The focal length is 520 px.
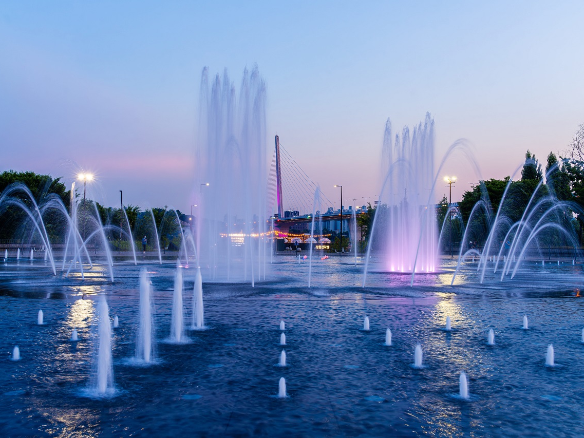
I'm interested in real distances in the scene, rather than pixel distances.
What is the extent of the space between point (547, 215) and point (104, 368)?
7595 centimetres

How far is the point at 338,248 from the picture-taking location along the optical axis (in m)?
76.4

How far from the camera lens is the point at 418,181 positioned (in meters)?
34.1

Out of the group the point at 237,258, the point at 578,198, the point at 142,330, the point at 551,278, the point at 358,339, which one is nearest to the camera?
the point at 142,330

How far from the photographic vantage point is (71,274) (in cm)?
3026

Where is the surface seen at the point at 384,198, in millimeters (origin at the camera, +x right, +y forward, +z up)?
(6499, 36940, 1442)

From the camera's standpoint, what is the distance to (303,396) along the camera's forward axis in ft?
24.1

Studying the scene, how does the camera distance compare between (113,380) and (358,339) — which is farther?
(358,339)

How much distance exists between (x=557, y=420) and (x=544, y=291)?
1730 cm

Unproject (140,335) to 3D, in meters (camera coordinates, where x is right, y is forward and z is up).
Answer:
(-2.80, 9.69, -2.16)

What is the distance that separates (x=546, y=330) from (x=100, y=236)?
71.9 meters

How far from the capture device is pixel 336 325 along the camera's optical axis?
1307cm

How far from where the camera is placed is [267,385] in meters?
7.81

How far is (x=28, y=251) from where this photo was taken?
64850mm

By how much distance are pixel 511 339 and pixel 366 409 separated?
6.01 meters

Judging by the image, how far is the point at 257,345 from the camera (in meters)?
10.6

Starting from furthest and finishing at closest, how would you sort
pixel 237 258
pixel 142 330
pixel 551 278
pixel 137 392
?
1. pixel 237 258
2. pixel 551 278
3. pixel 142 330
4. pixel 137 392

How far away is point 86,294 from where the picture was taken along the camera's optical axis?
64.0 feet

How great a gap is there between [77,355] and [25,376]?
148 cm

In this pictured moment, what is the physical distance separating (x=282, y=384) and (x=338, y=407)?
880 mm

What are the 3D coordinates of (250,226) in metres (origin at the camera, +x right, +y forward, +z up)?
(-2.22, 27.91, -0.39)

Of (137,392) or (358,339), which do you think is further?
(358,339)

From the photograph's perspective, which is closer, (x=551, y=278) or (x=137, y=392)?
(x=137, y=392)
